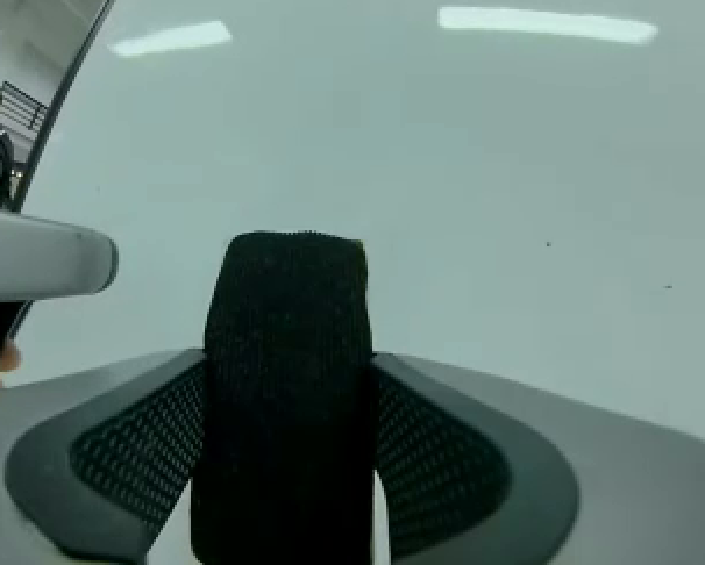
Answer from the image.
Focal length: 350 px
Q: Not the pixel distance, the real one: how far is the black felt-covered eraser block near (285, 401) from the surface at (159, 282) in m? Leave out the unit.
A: 0.15
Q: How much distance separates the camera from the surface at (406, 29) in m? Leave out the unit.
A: 0.20
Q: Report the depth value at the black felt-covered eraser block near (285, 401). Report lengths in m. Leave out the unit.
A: 0.10
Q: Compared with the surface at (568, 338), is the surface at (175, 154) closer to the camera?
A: No
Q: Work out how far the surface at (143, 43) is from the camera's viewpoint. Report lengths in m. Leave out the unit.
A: 0.23
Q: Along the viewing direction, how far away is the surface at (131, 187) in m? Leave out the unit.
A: 0.22
